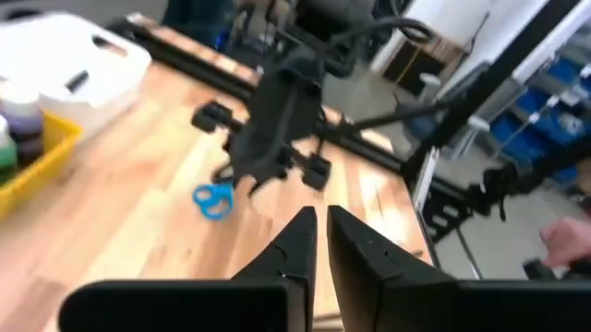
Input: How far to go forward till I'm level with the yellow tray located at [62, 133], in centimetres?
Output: 22.6
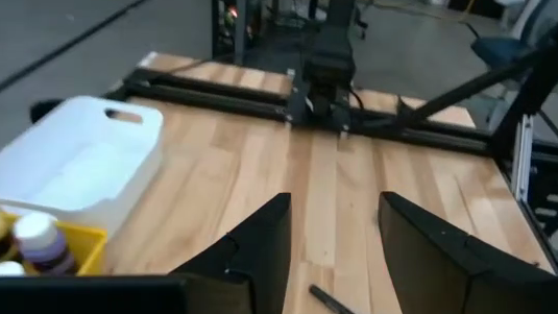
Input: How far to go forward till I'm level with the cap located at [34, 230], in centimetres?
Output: 15.5
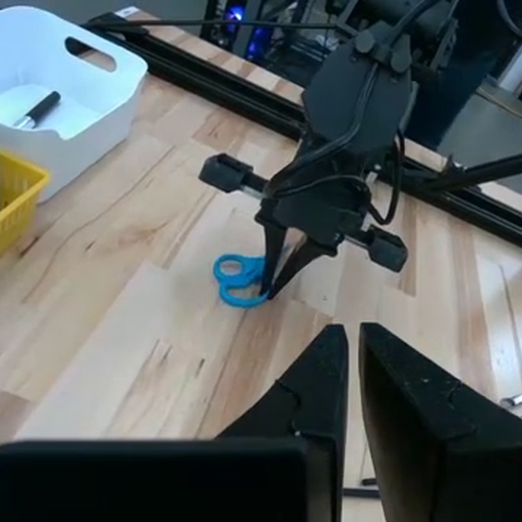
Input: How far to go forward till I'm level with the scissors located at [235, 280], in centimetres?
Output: 29.7
